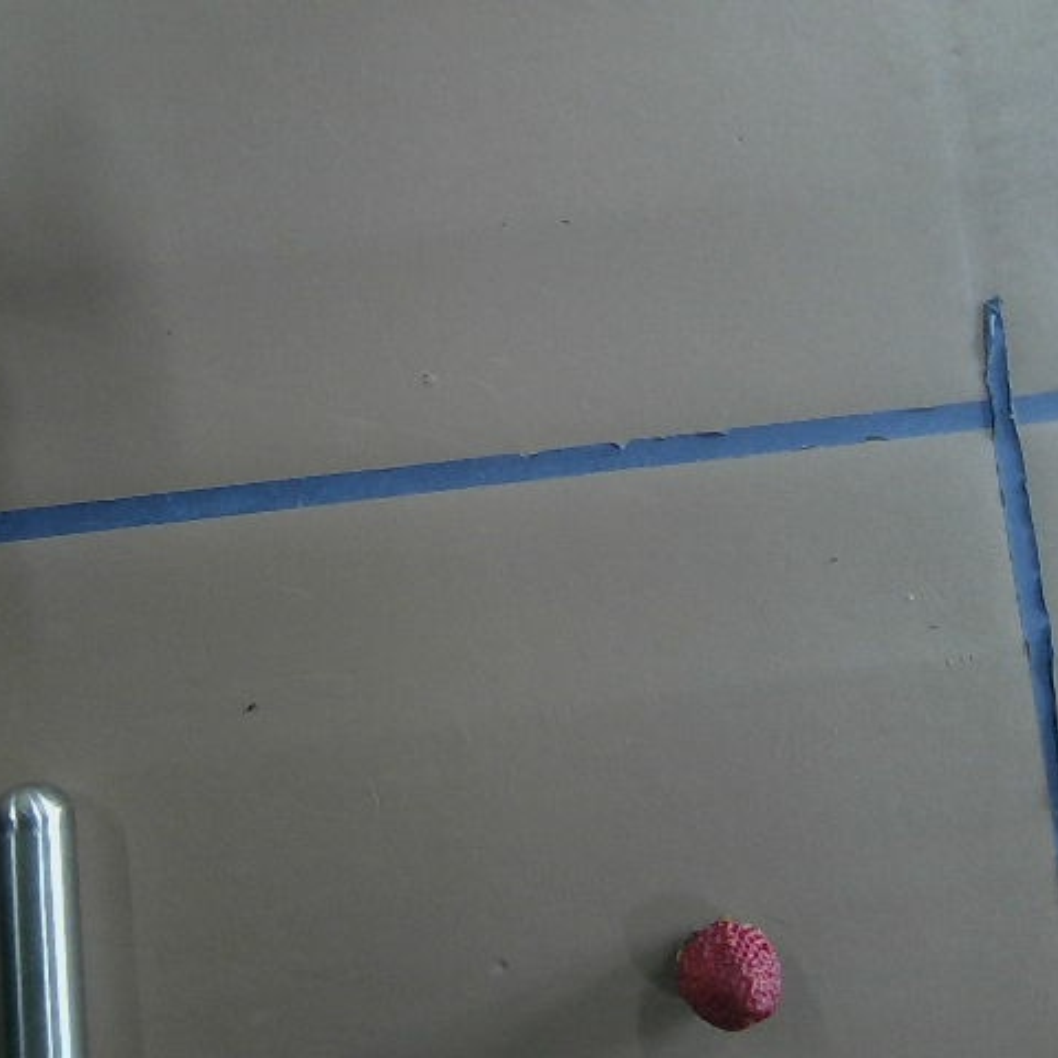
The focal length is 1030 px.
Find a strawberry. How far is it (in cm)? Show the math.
Pixel: (730, 973)
Edges: (675, 975), (783, 975)
Span in the image = 783 - 675 = 108 px
Actual span: about 3.2 cm
Depth = focal length * actual span / span in the image = 1030 * 3.2 / 108 = 30.5 cm
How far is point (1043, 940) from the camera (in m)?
0.339
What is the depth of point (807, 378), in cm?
34.7
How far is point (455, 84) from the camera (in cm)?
34.5
